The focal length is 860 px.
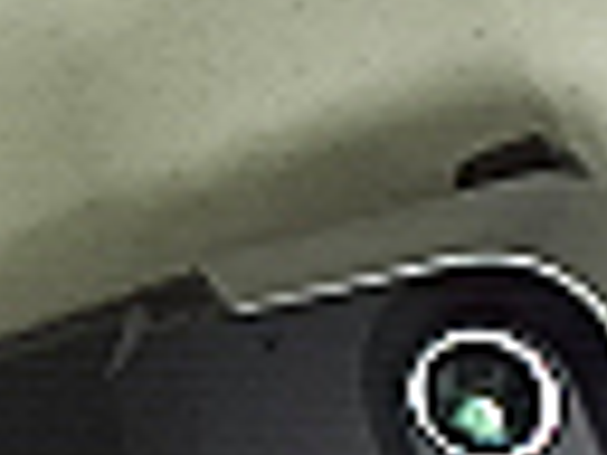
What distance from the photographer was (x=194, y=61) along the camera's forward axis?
26.67 inches

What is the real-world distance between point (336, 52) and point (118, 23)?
18.9cm

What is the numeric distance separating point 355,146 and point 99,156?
222 mm

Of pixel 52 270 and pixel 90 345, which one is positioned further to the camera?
pixel 52 270

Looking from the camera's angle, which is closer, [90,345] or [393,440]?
[393,440]

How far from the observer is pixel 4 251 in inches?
29.93

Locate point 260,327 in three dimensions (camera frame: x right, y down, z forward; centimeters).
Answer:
(-1.9, 4.2, 36.8)

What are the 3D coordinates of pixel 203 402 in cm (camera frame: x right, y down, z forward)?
(-4.4, 7.6, 37.8)

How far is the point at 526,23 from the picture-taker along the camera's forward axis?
1.963 feet

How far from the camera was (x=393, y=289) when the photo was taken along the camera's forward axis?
34.8 centimetres

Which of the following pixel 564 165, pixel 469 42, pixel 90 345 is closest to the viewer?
pixel 90 345

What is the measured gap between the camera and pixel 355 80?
640mm

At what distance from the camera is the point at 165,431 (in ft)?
1.26

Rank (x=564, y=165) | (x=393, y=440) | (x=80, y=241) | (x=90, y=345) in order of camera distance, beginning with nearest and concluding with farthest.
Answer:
(x=393, y=440)
(x=90, y=345)
(x=564, y=165)
(x=80, y=241)

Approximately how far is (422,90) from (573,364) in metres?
0.33

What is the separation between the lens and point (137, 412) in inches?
15.32

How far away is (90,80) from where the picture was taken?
2.326 feet

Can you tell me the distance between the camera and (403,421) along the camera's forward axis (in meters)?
0.35

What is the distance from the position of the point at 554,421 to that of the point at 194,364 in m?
0.14

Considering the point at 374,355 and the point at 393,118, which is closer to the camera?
the point at 374,355

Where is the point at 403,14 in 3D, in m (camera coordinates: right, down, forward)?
(0.070, -0.154, 0.623)

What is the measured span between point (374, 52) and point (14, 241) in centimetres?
36.5

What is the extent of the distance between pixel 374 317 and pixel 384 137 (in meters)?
0.30
